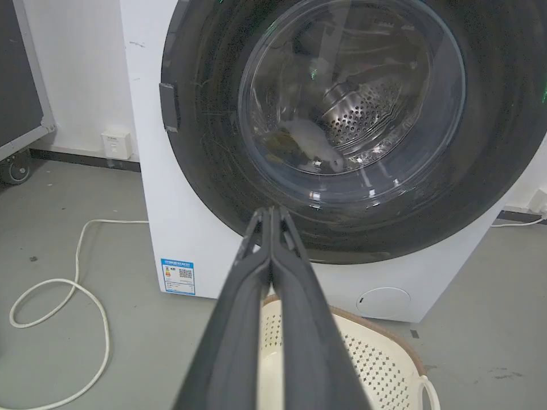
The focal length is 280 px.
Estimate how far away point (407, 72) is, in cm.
37.3
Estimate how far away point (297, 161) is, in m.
0.465
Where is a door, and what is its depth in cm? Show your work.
Position in the image: (505, 131)
Edge pixels: (168, 132), (545, 132)
Size in pixels = 545 - 168 = 377 px
Physical size ~ 48.4 cm
Depth = focal length * physical size / size in pixels = 280 * 48.4 / 377 = 35.9 cm
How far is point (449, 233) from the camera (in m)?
0.426
